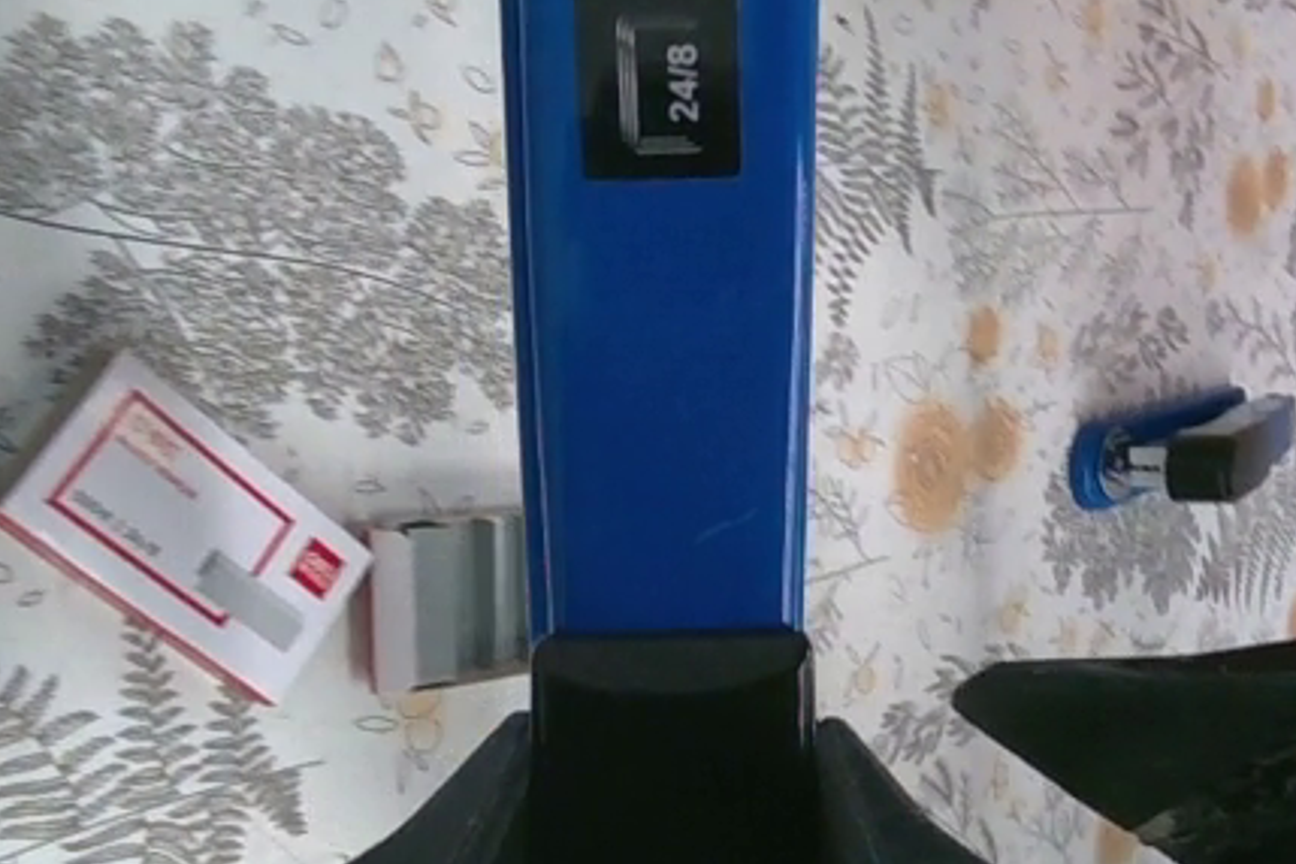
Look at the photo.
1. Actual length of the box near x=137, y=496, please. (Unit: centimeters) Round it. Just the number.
7
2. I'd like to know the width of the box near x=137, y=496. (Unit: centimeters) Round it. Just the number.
4
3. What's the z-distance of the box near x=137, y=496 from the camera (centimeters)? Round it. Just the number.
24
